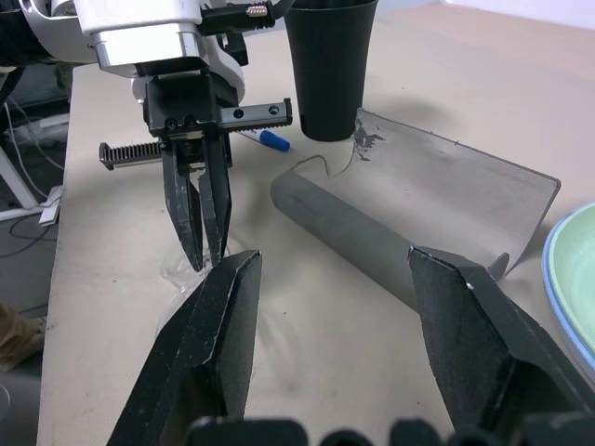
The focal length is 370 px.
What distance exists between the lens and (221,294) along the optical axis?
0.07 m

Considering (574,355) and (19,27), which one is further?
(19,27)

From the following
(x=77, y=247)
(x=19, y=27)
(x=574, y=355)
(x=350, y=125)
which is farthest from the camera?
(x=350, y=125)

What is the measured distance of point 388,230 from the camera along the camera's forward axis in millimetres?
211

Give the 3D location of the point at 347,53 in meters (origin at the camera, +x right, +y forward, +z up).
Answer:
(0.041, 0.281, 0.130)

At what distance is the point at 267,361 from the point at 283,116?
0.13 metres

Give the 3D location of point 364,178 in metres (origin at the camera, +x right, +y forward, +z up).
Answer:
(0.056, 0.288, 0.035)

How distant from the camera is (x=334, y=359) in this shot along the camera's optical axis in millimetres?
185

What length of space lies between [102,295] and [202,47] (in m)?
0.16

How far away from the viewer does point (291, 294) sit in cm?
21.7

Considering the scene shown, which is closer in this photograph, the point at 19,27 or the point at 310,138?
the point at 19,27

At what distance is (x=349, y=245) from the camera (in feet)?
0.72

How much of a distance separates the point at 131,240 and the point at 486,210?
0.770ft

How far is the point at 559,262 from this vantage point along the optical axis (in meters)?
0.19

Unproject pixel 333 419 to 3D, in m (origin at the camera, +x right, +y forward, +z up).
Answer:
(0.018, 0.164, -0.087)

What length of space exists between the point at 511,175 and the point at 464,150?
3.2 cm

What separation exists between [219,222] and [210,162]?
34mm

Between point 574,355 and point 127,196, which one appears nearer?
point 574,355

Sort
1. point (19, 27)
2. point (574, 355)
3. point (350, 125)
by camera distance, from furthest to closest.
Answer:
point (350, 125) > point (19, 27) > point (574, 355)

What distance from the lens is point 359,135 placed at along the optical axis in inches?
11.27

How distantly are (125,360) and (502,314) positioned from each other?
0.19 meters

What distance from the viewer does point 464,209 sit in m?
0.24

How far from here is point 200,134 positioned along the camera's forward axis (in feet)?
0.66
